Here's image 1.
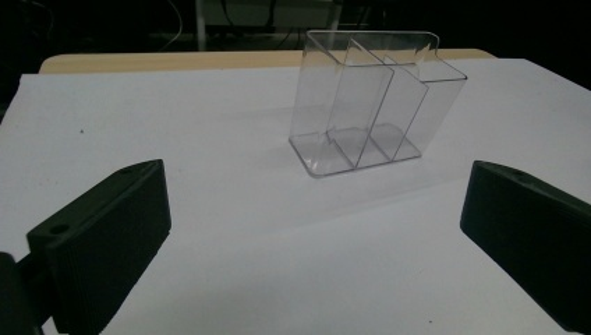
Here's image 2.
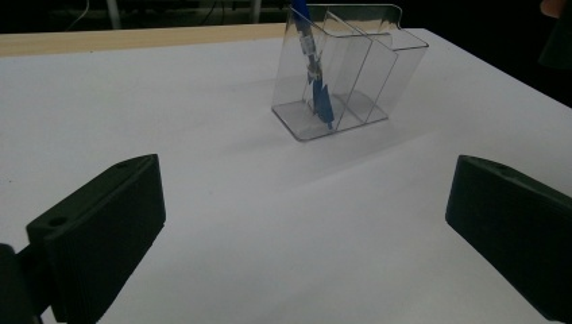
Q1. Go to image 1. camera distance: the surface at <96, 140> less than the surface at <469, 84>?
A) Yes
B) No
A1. A

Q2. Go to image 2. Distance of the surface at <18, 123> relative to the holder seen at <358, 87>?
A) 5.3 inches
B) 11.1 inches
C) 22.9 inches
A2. B

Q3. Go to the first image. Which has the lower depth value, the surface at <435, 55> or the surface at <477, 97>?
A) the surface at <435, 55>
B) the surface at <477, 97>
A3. A

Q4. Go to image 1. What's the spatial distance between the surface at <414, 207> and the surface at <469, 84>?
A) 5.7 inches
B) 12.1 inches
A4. B

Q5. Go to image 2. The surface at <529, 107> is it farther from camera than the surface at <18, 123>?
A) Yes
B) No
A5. A

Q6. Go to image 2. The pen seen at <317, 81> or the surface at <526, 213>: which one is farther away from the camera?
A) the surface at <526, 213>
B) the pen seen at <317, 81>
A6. B

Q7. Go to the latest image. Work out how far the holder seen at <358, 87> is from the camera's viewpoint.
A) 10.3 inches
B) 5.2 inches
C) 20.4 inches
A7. A

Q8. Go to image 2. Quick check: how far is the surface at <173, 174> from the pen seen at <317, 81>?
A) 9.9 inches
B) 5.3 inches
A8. B

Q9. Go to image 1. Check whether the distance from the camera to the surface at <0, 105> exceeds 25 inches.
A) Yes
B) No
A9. A

